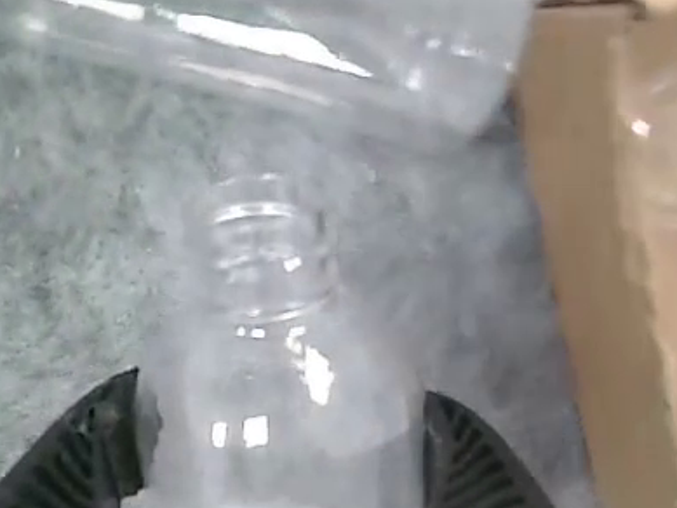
camera-nearest of the surface at x=394, y=105 and the box at x=632, y=265 - the box at x=632, y=265
which nearer the surface at x=13, y=482 or the surface at x=328, y=221 - the surface at x=13, y=482
the surface at x=2, y=84 depth (from camera) - 15.8 centimetres
Euclidean the box at x=632, y=265–the surface at x=328, y=221 - 6.6 centimetres
